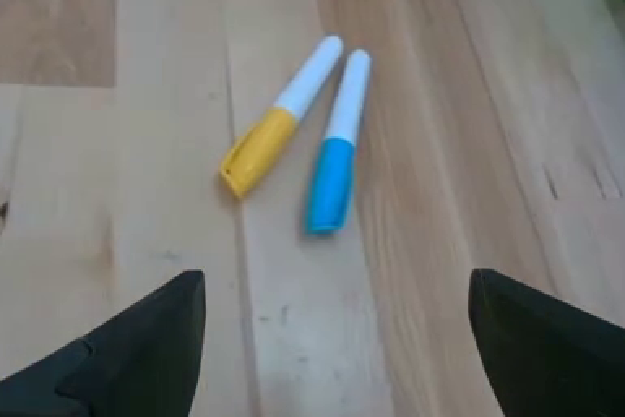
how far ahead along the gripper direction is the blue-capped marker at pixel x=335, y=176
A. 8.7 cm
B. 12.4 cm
A
